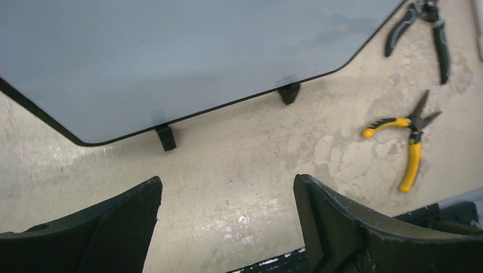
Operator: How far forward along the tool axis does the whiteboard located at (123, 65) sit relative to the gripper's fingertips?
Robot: 45 mm
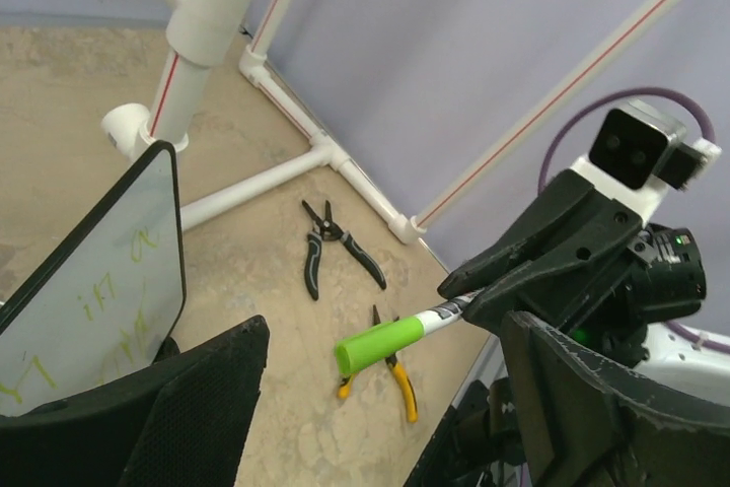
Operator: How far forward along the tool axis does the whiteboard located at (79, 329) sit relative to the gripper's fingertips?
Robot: 48 mm
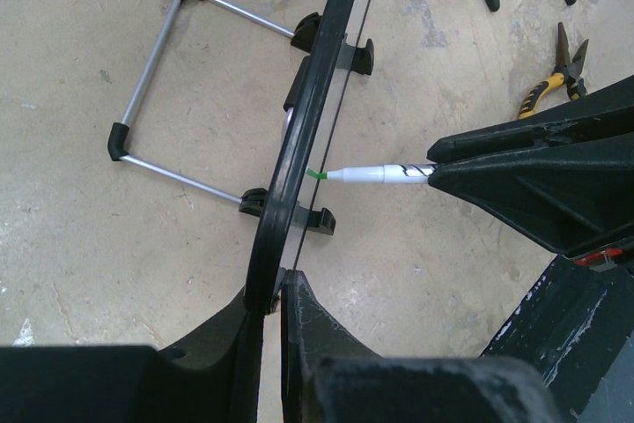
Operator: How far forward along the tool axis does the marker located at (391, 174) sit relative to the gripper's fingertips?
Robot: 62 mm
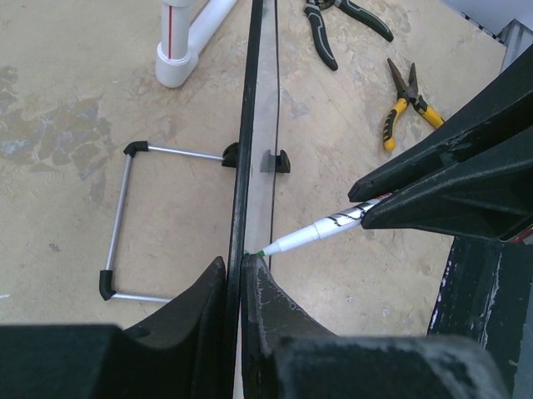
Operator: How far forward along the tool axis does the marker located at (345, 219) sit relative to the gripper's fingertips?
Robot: 31 mm
